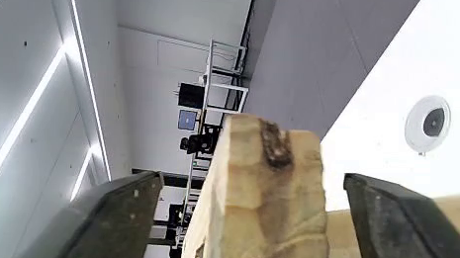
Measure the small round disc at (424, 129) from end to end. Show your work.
True span ≈ 5.4 cm
Edges: (415, 149), (440, 98)
Apparent span = √((440 − 415)² + (149 − 98)²) = 57 px
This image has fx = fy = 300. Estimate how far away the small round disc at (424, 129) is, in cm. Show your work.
Depth = focal length × true span / apparent span = 300 × 5.4 / 57 = 28.4 cm
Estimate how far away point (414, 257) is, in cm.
5.9
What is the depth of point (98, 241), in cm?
6.3
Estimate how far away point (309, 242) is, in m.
0.064
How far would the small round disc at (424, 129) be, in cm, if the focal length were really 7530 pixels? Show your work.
Depth = focal length × true span / apparent span = 7530 × 5.4 / 57 = 713.4 cm
